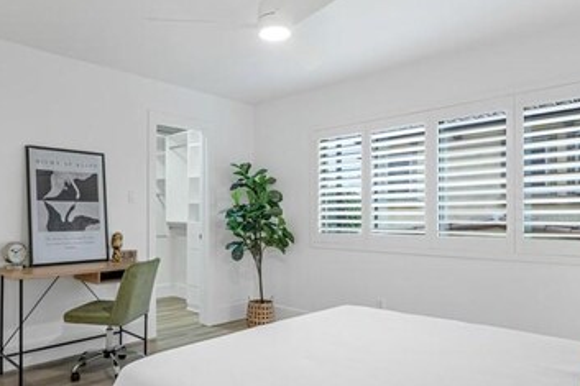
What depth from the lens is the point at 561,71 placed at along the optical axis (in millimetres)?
3387

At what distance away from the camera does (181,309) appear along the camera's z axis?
18.3 ft

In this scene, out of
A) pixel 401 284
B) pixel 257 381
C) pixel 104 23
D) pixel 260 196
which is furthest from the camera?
pixel 260 196

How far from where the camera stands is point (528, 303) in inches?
136

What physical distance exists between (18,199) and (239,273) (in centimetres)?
252

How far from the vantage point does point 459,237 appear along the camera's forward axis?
381cm

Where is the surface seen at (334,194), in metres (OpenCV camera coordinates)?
(0.43, 0.03, 4.71)

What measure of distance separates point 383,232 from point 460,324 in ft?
6.53

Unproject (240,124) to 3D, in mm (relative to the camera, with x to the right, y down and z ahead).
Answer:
(-585, -786, 5290)

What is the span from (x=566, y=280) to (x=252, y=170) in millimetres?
3269

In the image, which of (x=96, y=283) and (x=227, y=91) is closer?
(x=96, y=283)

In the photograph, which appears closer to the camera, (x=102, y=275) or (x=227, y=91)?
(x=102, y=275)

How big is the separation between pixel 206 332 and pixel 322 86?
2.77 metres

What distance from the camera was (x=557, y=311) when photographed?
3.33 meters

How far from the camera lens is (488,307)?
3625mm

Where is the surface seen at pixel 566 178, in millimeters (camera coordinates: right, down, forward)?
(1890, -93, 3330)

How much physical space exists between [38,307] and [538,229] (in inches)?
151

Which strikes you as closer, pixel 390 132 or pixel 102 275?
pixel 102 275

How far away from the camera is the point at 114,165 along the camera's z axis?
4014 millimetres

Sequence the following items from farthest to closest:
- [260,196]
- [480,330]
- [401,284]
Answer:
[260,196], [401,284], [480,330]

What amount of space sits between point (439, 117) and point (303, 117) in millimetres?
1513

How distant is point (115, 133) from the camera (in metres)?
4.03

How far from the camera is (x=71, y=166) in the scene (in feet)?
12.1
